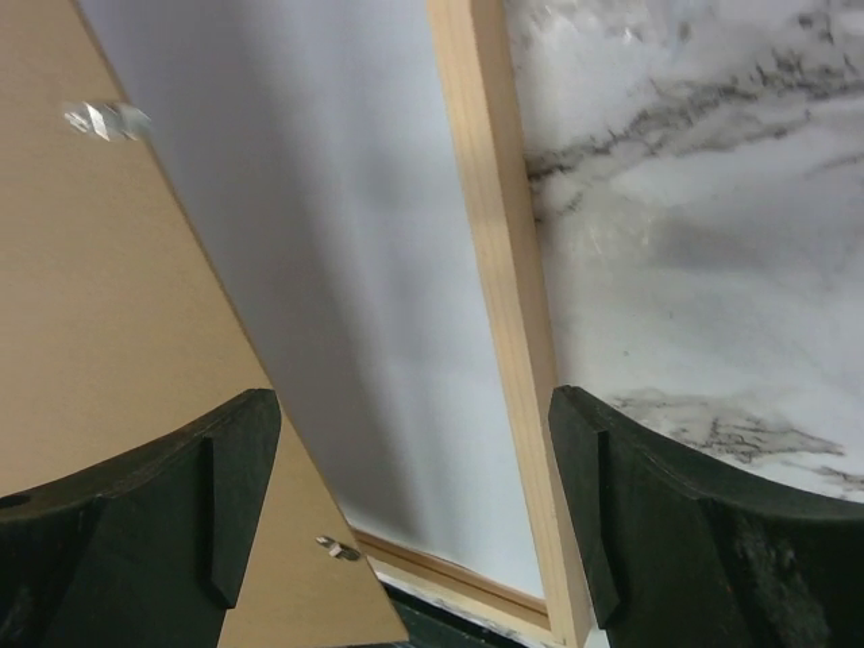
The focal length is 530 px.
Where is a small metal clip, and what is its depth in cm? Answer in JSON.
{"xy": [112, 122], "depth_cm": 14.6}
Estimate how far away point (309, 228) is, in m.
0.26
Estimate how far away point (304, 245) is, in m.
0.27
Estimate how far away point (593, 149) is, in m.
0.17
